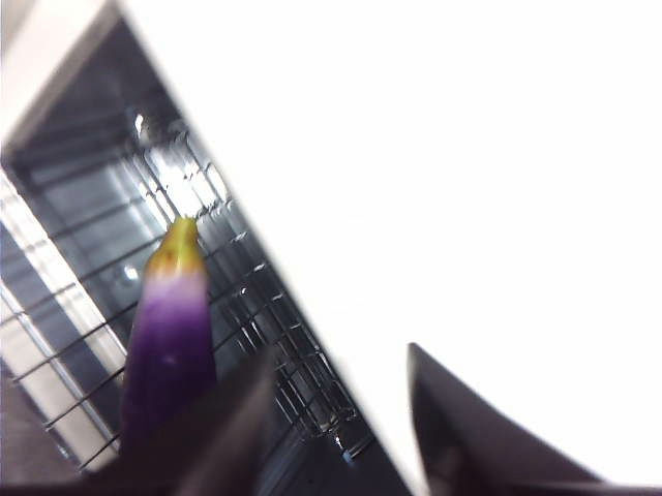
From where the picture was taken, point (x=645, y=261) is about 0.166 m away.
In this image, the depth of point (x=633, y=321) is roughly 0.171 m.
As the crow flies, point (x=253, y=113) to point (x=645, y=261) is 0.152 m.
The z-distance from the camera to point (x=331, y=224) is 0.182 m.
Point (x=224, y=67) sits 0.176 m from the camera.
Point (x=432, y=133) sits 0.170 m from the camera.
